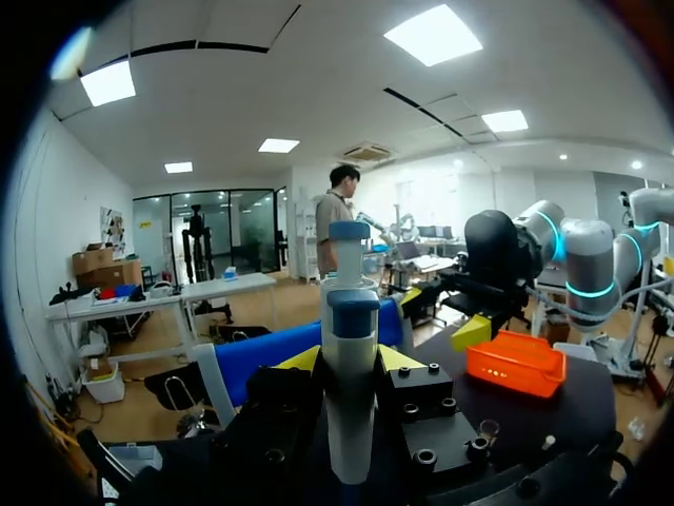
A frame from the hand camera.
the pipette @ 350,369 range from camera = 0.09 m.
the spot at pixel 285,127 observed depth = 2.62 m.
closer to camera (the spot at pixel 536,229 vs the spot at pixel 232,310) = The spot at pixel 536,229.
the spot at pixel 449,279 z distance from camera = 0.28 m.
